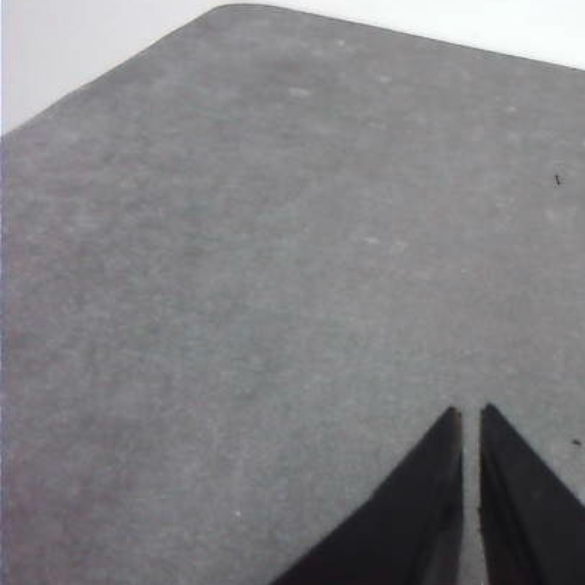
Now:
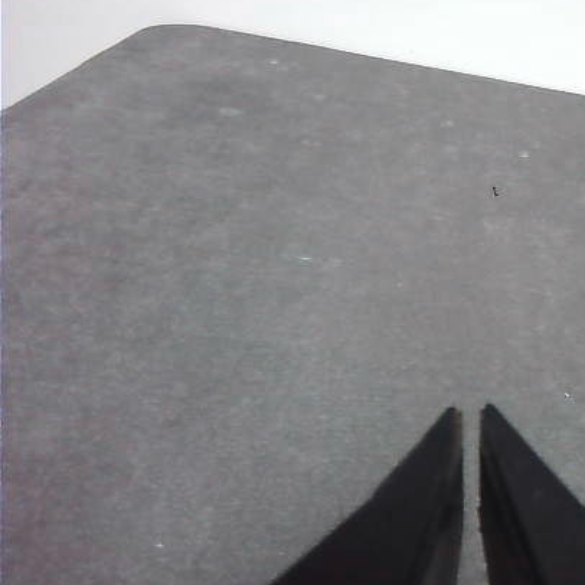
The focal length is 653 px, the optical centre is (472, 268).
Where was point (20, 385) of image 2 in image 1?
[107, 351]
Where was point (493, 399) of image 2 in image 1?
[556, 390]
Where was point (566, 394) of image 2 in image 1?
out of view
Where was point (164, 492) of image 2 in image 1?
[242, 461]
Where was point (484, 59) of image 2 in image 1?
[549, 45]
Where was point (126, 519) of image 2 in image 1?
[205, 485]
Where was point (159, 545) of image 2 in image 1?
[237, 512]
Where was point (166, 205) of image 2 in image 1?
[240, 182]
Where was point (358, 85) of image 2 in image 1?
[422, 68]
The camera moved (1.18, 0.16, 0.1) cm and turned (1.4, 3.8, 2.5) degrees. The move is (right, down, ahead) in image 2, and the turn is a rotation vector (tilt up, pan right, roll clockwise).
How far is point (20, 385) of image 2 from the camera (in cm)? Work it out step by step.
Same point in image 1: (107, 351)
Lens distortion: small
Without the rotation = (107, 351) rotated by (-1.4, -3.8, -2.5) degrees = (51, 389)
Disparity in x = 51 - 20 = 31 px
Pixels from centre = 51 - 472 = -421 px
Depth = (focal length · move right - pixels from centre · move ahead) / disparity = (653 · 1.18 - (-421) · 0.1) / 31 = (770.54 - (-42.1)) / 31 = 812.64 / 31 = 26.2 cm
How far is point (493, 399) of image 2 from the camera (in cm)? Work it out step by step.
Same point in image 1: (556, 390)
Lens distortion: small
Without the rotation = (556, 390) rotated by (-1.4, -3.8, -2.5) degrees = (518, 403)
Disparity in x = 518 - 493 = 25 px
Pixels from centre = 518 - 472 = 46 px
Depth = (focal length · move right - pixels from centre · move ahead) / disparity = (653 · 1.18 - 46 · 0.1) / 25 = (770.54 - 4.6) / 25 = 765.94 / 25 = 30.6 cm
